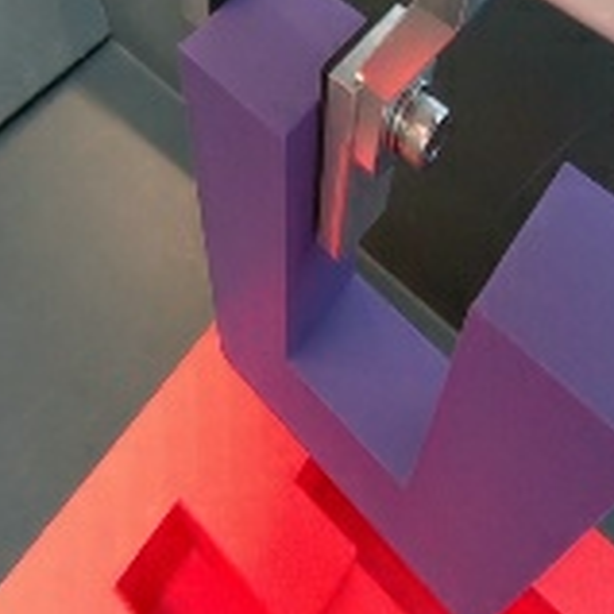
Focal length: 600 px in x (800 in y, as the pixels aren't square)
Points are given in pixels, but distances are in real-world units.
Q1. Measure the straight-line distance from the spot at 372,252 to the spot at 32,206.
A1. 21.0 centimeters

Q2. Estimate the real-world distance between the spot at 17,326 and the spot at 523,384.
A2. 29.8 centimeters

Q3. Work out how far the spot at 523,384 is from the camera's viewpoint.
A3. 10.3 centimeters

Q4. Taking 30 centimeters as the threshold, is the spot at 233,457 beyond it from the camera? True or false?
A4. false

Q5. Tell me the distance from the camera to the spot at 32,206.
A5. 36.1 centimeters

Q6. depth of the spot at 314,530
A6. 23.3 centimeters

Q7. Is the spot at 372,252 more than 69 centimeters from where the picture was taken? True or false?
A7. false

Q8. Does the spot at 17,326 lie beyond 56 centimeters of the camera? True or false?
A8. false

